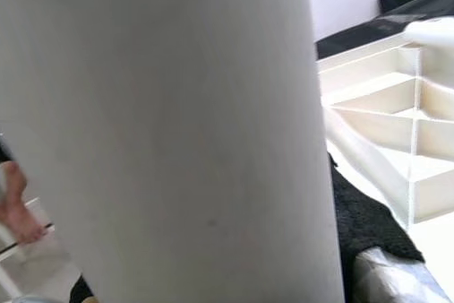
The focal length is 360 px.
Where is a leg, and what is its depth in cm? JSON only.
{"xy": [190, 131], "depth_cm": 4.8}
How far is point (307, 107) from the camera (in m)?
0.056
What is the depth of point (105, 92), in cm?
4.5
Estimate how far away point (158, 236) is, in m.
0.055
